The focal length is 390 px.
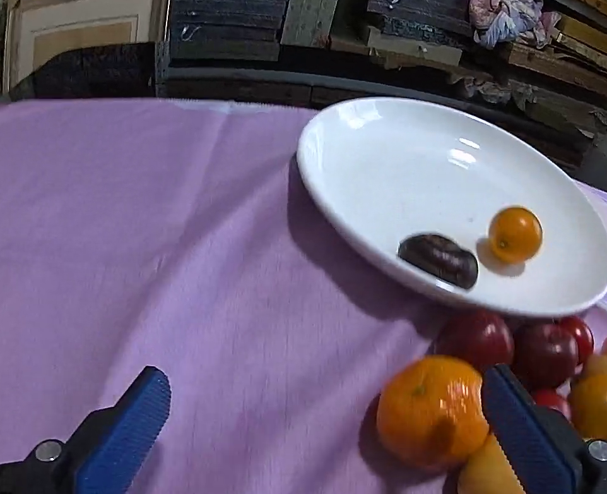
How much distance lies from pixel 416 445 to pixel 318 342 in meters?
0.07

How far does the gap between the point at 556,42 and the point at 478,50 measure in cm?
31.0

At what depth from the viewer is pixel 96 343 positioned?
0.17 metres

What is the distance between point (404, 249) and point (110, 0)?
1.30 metres

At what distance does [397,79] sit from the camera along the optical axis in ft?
4.32

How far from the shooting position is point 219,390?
15.9cm

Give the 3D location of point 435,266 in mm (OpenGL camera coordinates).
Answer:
(68, -10, -191)

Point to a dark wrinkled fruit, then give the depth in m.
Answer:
(438, 259), 0.192 m

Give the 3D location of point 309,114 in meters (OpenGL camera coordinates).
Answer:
(0.005, 0.133, -0.375)

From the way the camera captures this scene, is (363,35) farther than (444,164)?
Yes

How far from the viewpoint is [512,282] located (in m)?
0.23

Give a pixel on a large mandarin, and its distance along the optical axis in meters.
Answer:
(428, 410), 0.124 meters

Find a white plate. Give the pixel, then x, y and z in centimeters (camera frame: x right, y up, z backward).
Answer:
[388, 157], at (7.1, 7.5, -31.4)

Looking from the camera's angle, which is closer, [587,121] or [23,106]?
[23,106]

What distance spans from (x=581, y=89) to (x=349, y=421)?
1661mm

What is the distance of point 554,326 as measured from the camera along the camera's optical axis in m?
0.17

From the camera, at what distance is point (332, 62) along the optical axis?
1.27 m

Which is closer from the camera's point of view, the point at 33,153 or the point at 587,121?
the point at 33,153

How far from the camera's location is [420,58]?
48.04 inches

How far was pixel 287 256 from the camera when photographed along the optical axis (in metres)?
0.22
